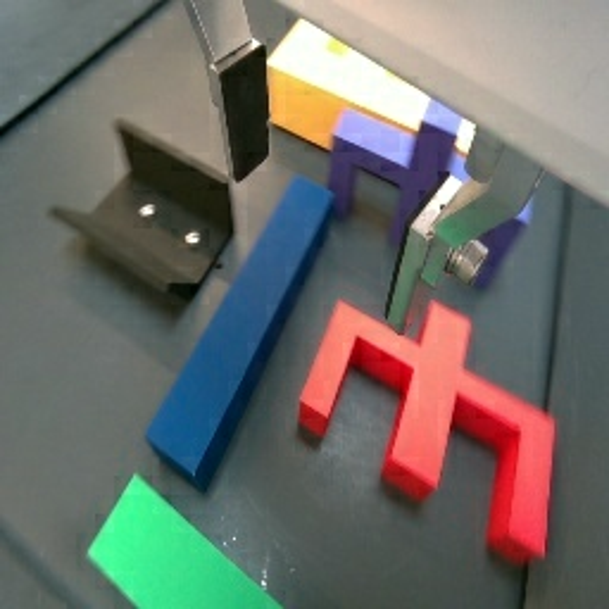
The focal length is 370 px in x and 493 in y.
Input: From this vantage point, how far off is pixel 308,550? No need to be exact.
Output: Pixel 308,550 sits about 0.23 m away.
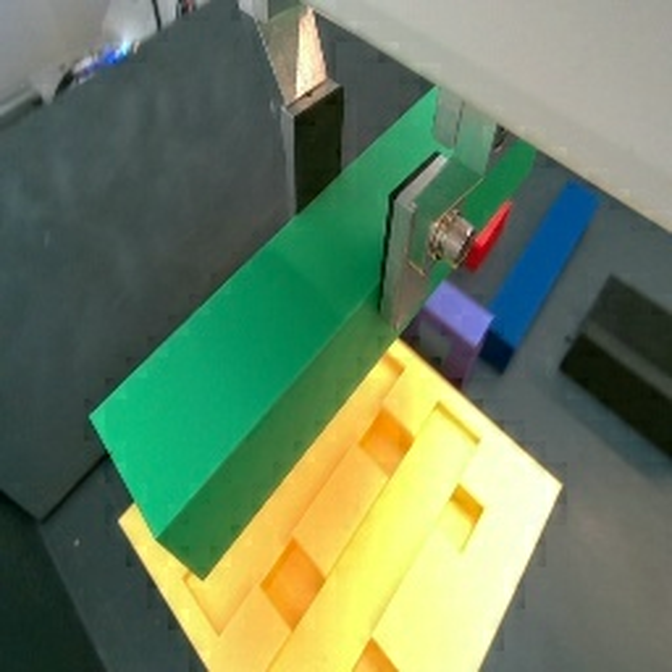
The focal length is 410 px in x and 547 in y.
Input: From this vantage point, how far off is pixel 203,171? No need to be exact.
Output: Pixel 203,171 sits about 0.41 m away.
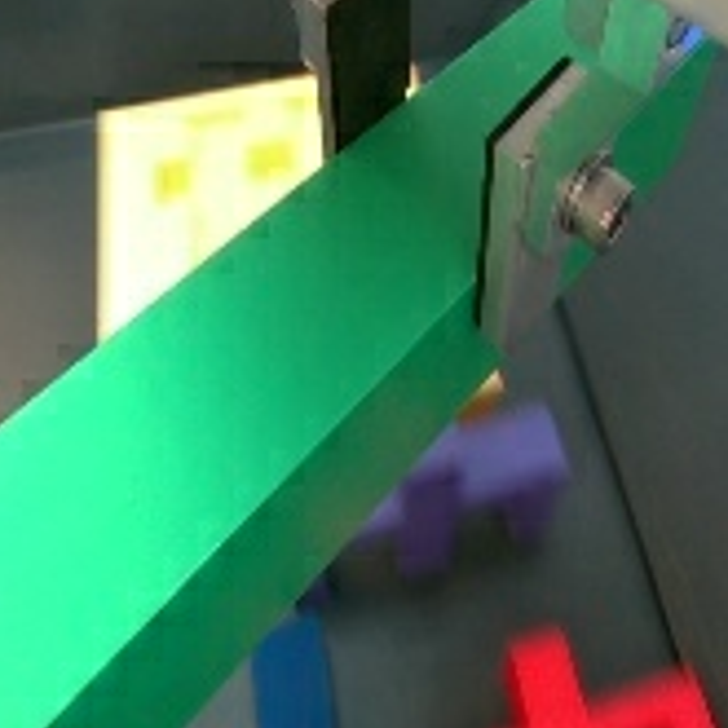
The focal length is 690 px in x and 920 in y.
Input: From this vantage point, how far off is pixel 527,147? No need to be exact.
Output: Pixel 527,147 sits about 0.12 m away.
